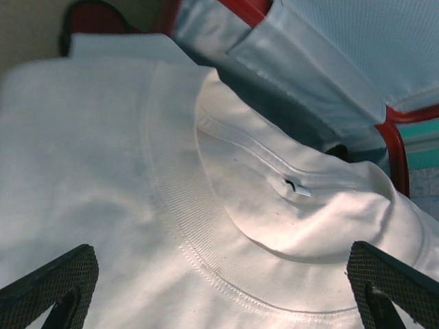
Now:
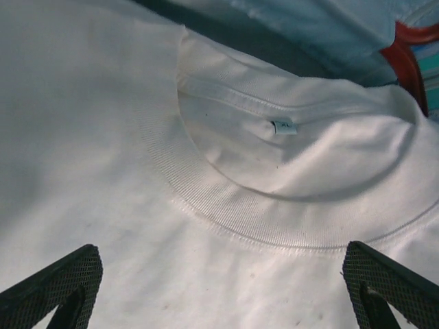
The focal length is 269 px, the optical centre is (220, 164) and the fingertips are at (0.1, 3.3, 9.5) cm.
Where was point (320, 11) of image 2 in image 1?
[328, 91]
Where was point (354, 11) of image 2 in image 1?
[358, 99]
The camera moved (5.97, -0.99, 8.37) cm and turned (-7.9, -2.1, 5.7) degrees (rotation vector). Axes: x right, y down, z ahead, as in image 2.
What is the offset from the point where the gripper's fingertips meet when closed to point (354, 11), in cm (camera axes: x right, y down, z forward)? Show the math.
Match in image 1: (358, 99)
Lens distortion: small
With the camera's turn undone = (358, 99) rotated by (7.9, 2.1, -5.7) degrees = (368, 41)
Disparity in y = 41 - 11 = 30 px
Pixels from centre = 41 - 164 = -123 px
Depth = (focal length * move down - pixels from centre * move ahead) / disparity = (269 * (-0.99) - (-123) * 8.37) / 30 = (-266.31 - (-1029.51)) / 30 = 763.2 / 30 = 25.4 cm
Right of the camera ≈ 12.8 cm
Down from the camera ≈ -14.6 cm
From the fingertips = (right, down, depth) - fingertips = (12.8, -14.6, 25.4) - (0.1, 3.3, 9.5) = (12.7, -17.9, 15.9) cm
Between the fingers? no
